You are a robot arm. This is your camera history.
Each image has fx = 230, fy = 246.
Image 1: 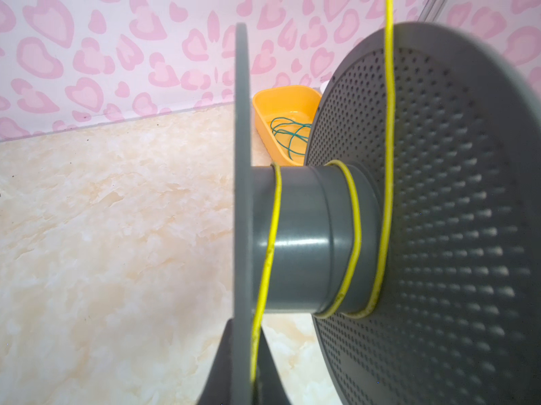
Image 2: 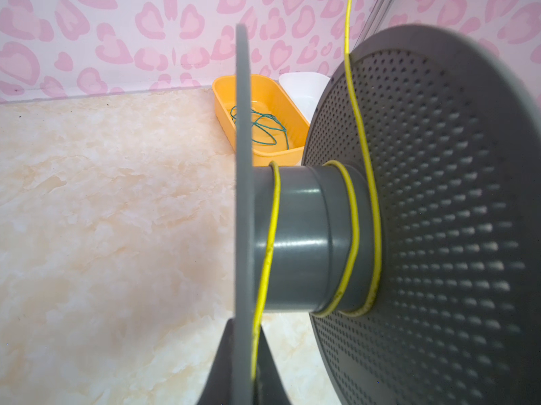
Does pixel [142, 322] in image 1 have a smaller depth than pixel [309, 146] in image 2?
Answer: No.
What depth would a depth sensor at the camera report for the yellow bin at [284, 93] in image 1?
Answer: 55.6cm.
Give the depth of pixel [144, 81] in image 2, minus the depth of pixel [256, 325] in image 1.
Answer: 44.4cm.
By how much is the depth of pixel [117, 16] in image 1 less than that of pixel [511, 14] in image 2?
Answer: 13.8cm.
